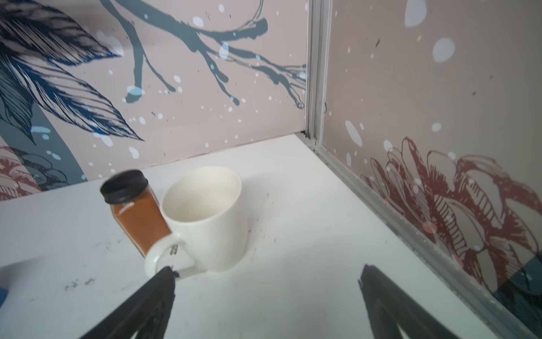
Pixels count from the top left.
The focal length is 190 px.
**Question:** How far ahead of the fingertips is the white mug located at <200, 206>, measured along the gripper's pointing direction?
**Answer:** The white mug located at <200, 206>: 12.8 centimeters.

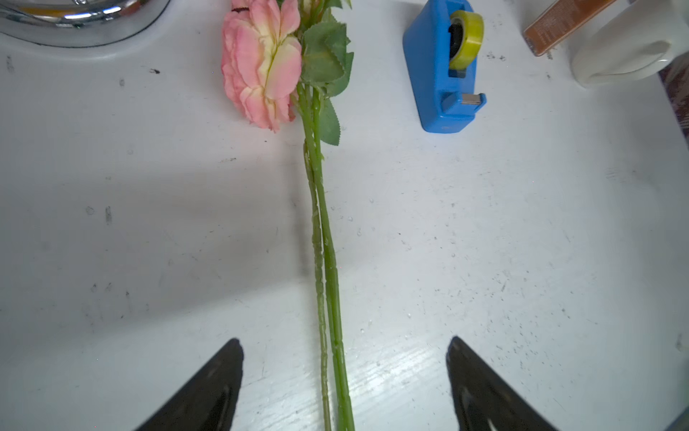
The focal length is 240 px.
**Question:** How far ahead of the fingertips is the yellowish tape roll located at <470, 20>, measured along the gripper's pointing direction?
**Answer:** The yellowish tape roll located at <470, 20>: 20.7 centimeters.

